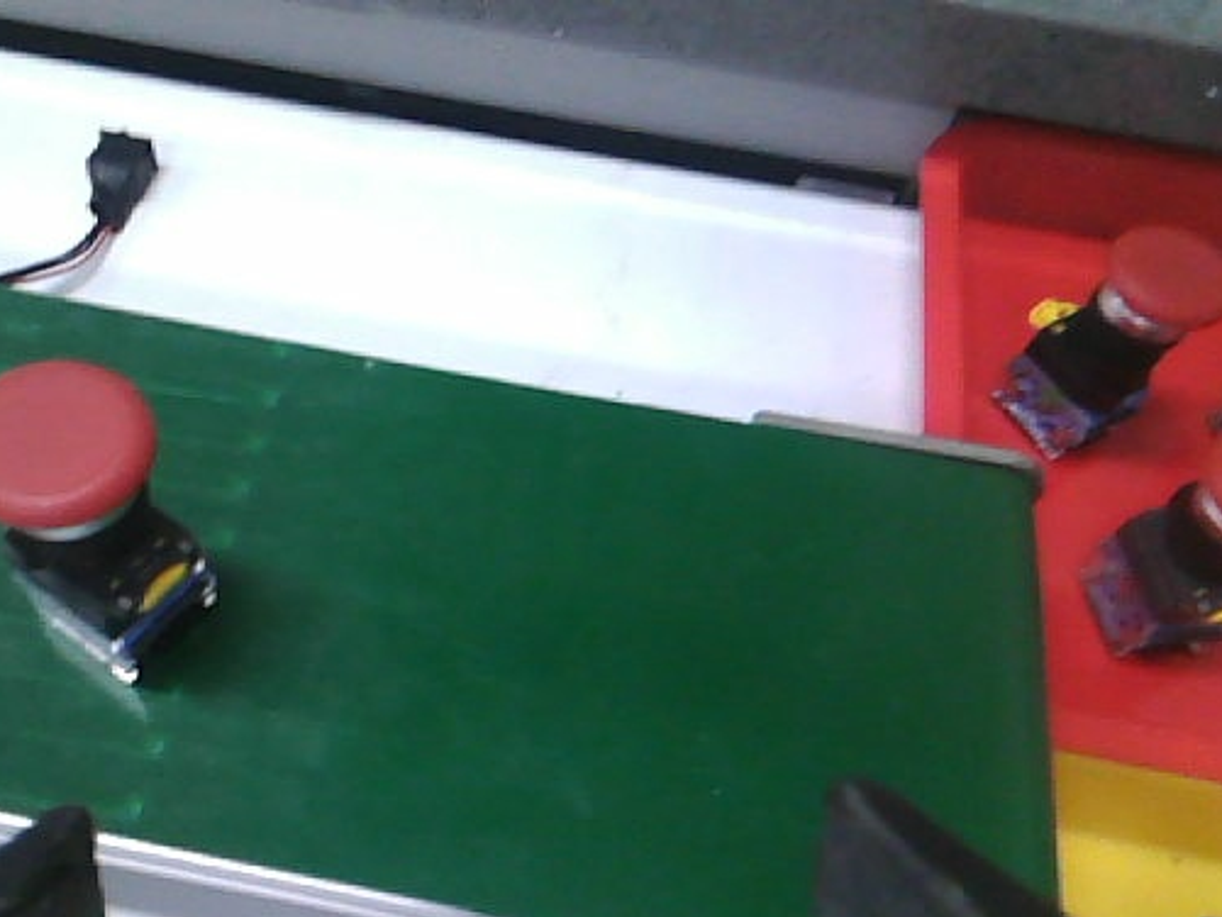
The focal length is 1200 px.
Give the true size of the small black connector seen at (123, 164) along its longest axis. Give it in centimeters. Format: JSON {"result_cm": 3.5}
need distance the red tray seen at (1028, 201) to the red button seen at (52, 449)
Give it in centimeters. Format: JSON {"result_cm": 38.5}
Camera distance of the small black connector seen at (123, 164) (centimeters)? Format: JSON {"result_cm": 44.6}
